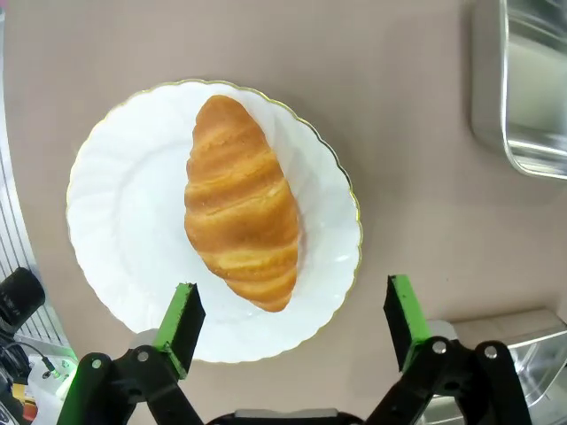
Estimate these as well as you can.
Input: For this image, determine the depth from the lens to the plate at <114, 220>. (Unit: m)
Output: I'd say 0.224 meters.
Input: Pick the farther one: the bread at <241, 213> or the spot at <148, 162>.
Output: It's the spot at <148, 162>.
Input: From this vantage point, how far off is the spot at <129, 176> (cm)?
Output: Around 21.1 centimeters.
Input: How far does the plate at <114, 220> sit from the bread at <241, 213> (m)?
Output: The distance is about 0.120 meters.
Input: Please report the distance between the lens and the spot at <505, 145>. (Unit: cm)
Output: Around 14.7 centimeters.
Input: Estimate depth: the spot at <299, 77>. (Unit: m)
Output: About 0.189 meters.
